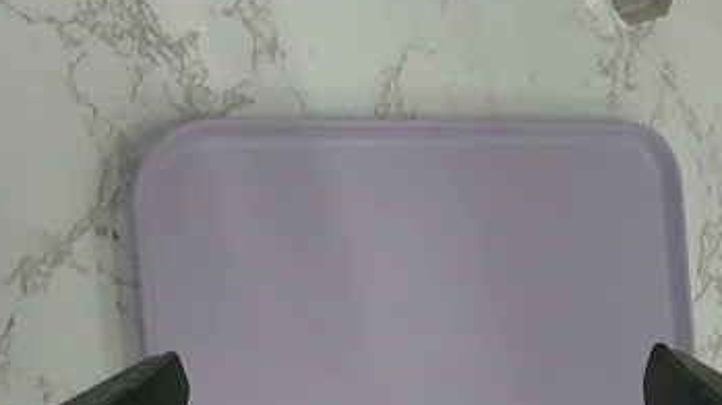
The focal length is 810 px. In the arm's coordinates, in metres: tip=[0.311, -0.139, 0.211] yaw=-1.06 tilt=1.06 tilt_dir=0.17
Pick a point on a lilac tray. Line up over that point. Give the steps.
Lilac tray: pixel (414, 315)
Where the gripper would land: (160, 356)
Gap right in the picture ~ 0.117 m
Gap up in the picture ~ 0.017 m
Picture right, in the arm's axes = (cos(yaw), sin(yaw)) = (cos(-1.06), sin(-1.06)) = (0.489, -0.872)
Picture up, in the arm's axes = (-sin(yaw), cos(yaw)) = (0.872, 0.489)
Move = gap right * picture right + gap up * picture up = 0.117 * (0.489, -0.872) + 0.017 * (0.872, 0.489) = (0.072, -0.094) m
Target = tip + move = (0.311, -0.139) + (0.072, -0.094) = (0.383, -0.233) m
Distance to move = sqrt(0.072**2 + (-0.094)**2) = 0.118 m
Already lined up (within 0.02 m)? 0.118 >= 0.02, so no
